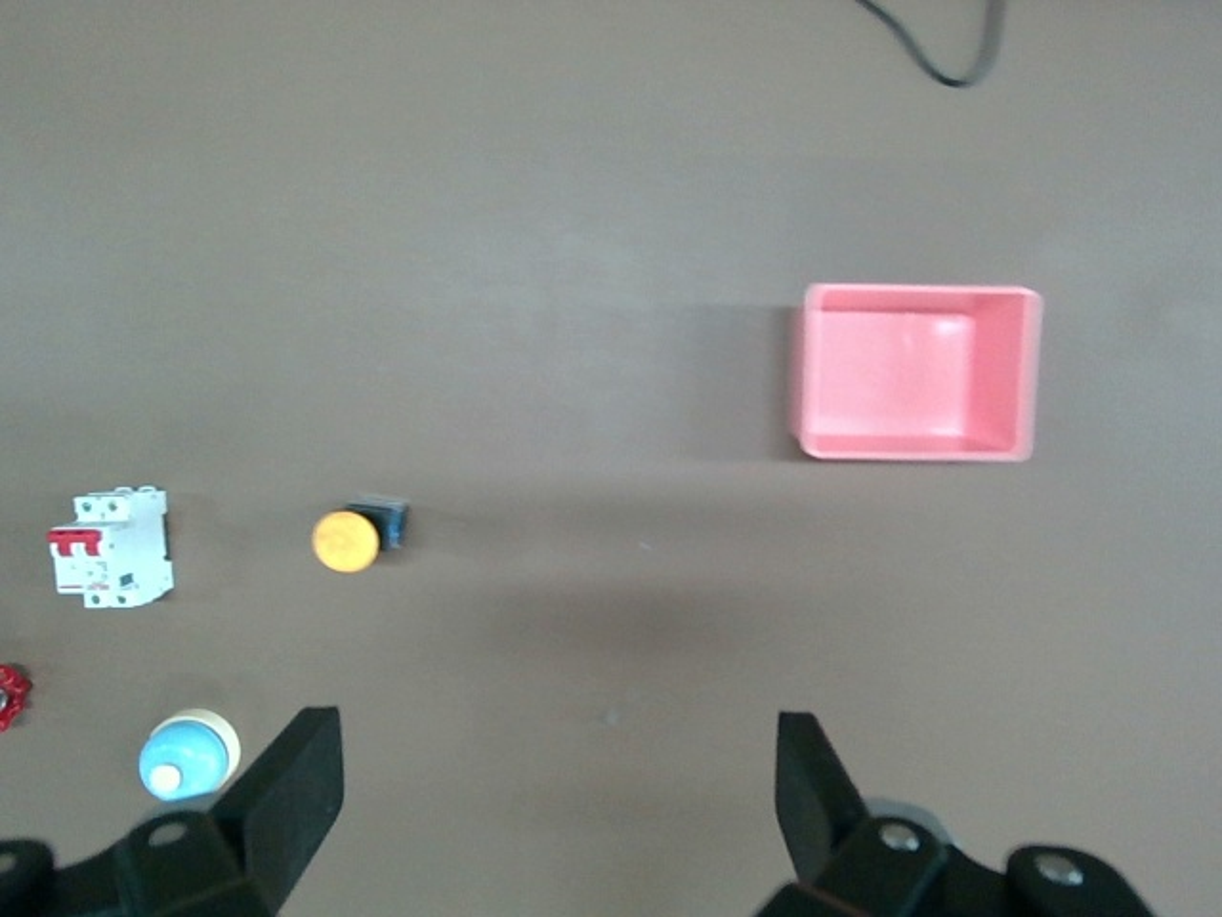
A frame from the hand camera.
Q1. Does the pink bin at (909, 373) appear to the left or to the right of the yellow button at (346, 535) in the frame?
A1. right

Q2. With the gripper fingers opening to 2 centimeters, is the yellow button at (346, 535) too wide to fit between them? (Y/N)
A2. Y

Q3. Compared to the yellow button at (346, 535), is the pink bin at (909, 373) down or up on screen?
A3. up

